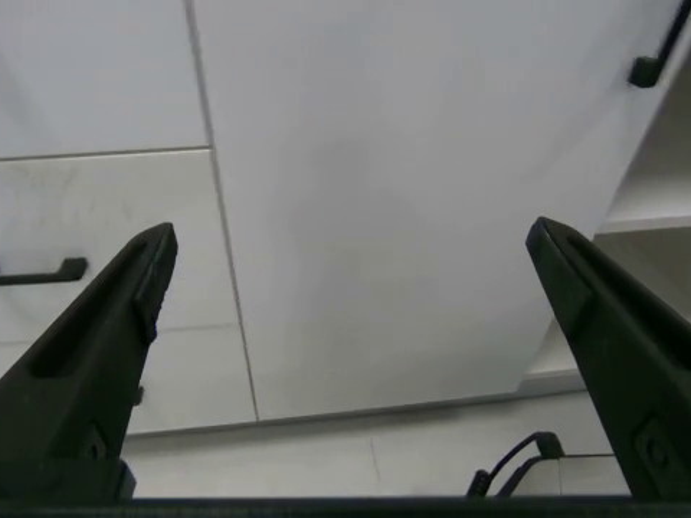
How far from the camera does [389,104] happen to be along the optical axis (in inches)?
15.26

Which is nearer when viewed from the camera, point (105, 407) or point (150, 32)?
point (105, 407)

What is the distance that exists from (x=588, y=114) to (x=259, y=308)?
369 millimetres

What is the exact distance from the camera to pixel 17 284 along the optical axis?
41.8 cm

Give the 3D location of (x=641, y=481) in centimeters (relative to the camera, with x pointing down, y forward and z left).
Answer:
(4.1, 8.8, -5.4)

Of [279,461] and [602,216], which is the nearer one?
[602,216]

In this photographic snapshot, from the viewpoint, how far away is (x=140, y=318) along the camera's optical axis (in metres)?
0.101

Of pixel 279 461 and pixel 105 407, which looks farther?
pixel 279 461

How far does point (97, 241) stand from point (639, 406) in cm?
44.6

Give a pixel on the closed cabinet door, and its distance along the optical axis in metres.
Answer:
[425, 187], 0.447 metres

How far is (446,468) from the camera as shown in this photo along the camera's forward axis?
0.730 meters

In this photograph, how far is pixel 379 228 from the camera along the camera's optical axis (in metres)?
0.469

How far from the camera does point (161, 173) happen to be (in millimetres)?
394

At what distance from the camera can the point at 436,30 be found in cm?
35.6

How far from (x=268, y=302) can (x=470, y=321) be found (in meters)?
0.252

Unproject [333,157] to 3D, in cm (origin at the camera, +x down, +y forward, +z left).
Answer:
(-8.8, 41.1, 1.1)

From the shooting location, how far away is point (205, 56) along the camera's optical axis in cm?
33.9

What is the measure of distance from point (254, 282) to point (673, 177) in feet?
1.779
